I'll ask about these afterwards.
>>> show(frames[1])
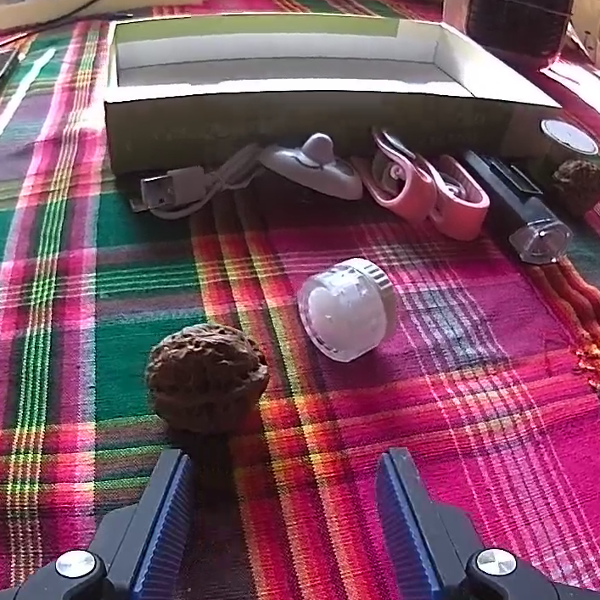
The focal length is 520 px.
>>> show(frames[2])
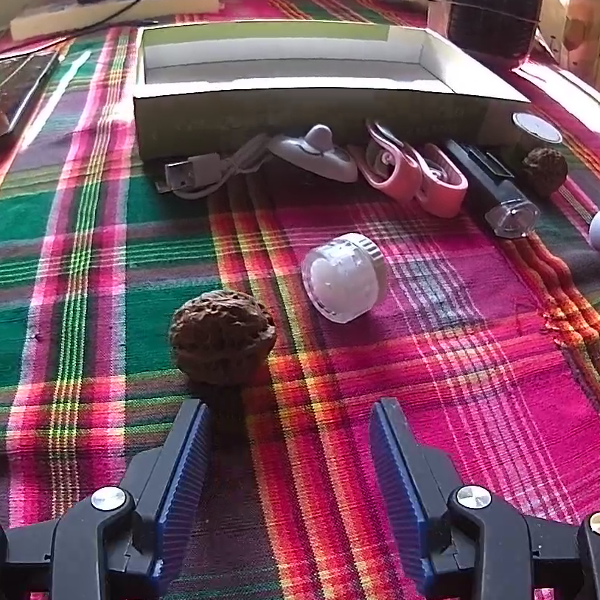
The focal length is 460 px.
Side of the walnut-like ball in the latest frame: right.
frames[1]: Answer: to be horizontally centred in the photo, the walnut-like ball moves left.
